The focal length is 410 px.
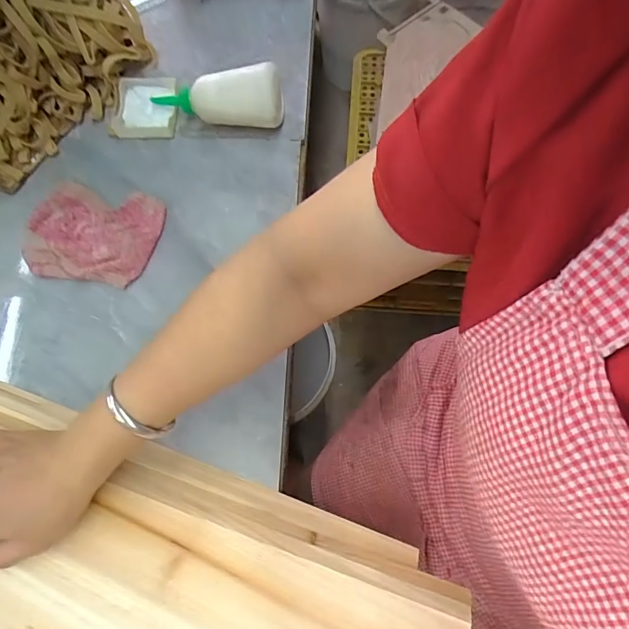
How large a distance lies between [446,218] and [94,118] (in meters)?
0.493

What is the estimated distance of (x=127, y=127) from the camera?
492 millimetres

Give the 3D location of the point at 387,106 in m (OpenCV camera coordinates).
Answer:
(0.098, -0.281, 0.552)

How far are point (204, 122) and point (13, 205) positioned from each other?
242mm

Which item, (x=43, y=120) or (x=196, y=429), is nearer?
(x=196, y=429)

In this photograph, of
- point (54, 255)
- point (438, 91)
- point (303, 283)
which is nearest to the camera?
point (438, 91)

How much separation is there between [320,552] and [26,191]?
0.497m

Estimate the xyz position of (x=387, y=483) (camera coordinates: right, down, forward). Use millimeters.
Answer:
(86, 199, 482)

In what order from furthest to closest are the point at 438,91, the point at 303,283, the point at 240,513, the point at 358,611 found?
the point at 240,513 > the point at 358,611 > the point at 303,283 > the point at 438,91

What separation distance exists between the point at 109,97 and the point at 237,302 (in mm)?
408

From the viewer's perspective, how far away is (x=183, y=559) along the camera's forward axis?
33.1 cm

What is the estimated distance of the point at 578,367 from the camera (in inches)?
5.83

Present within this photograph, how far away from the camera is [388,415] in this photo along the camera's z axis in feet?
1.638

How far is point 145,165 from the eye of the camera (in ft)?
1.591

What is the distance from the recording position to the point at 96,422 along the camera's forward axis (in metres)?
0.296

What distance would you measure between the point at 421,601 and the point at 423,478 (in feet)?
0.492

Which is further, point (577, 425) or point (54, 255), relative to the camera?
point (54, 255)

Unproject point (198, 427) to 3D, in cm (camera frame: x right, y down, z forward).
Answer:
(-11.0, 10.7, 39.0)

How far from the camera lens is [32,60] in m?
0.454

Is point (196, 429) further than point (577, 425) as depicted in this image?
Yes

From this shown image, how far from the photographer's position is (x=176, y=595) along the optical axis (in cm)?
32.3

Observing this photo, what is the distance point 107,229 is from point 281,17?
358mm

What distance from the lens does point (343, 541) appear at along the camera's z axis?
346 millimetres
